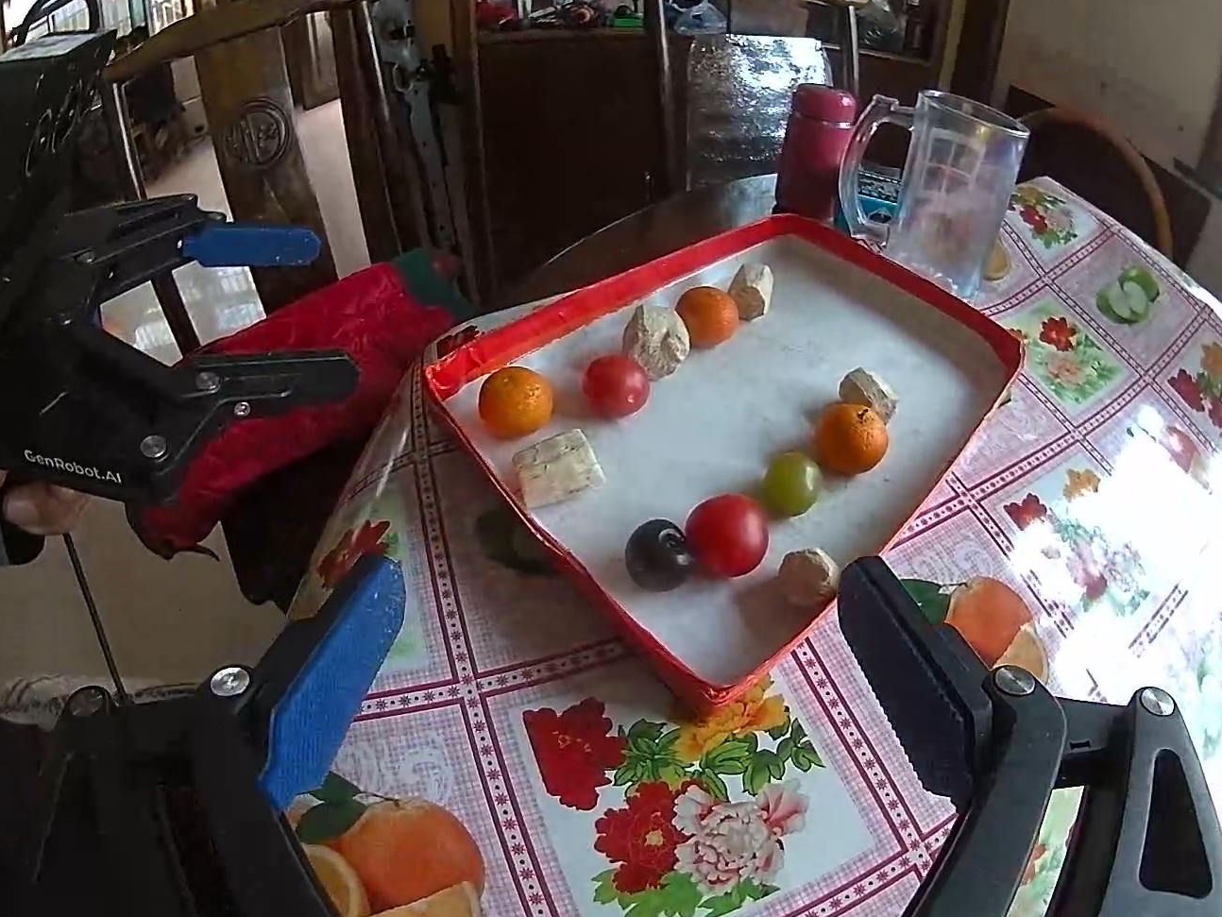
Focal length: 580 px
Does the maroon flask fail to be nearer the lens than the green fruit at column 791, row 483?
A: no
B: yes
Answer: B
Which fits the blank to make this true, closer to or farther from: 'the green fruit at column 791, row 483 is ___ the camera than the maroon flask'?
A: farther from
B: closer to
Answer: B
